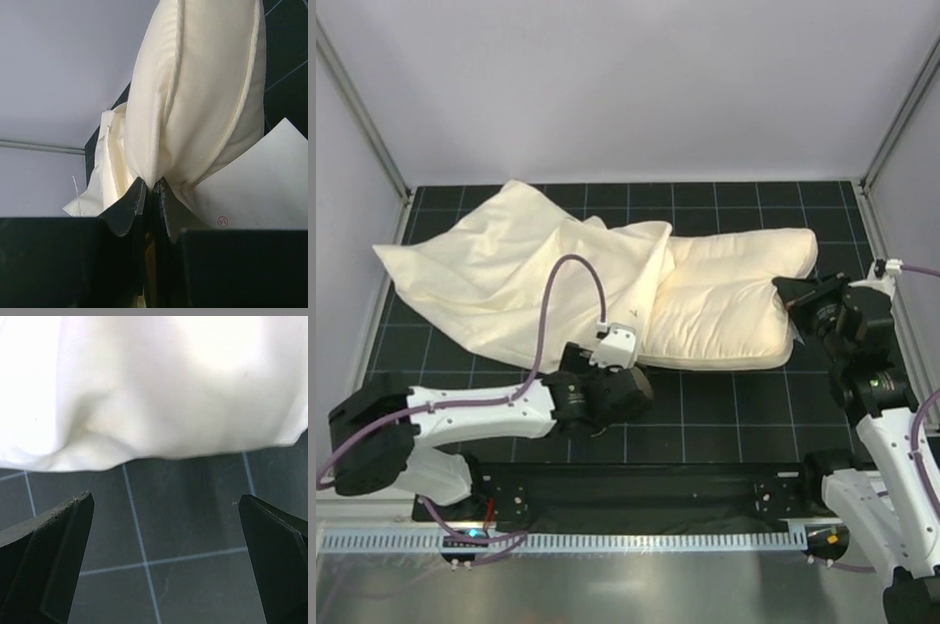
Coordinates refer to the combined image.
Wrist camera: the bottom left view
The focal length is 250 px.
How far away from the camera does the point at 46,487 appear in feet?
0.826

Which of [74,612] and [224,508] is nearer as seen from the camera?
[224,508]

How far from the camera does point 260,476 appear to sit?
197mm

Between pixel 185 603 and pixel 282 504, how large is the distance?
0.389ft

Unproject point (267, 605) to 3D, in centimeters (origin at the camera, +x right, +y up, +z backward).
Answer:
(5.0, -6.0, -10.7)

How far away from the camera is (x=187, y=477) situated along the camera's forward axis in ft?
0.701

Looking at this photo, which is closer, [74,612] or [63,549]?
[63,549]

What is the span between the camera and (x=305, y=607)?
77 millimetres

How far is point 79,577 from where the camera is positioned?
245 mm

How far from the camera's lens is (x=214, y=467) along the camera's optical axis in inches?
8.15

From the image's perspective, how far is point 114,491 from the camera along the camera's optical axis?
9.16 inches

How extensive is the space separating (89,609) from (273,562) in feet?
0.666

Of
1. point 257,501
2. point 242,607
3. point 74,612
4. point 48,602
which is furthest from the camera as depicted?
point 74,612

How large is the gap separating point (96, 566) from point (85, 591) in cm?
2.8

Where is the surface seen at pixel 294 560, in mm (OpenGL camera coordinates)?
(49, -32, -84)

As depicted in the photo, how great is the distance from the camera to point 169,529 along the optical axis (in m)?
0.219

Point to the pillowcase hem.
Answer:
[159, 393]

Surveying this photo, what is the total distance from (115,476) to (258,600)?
16.0cm
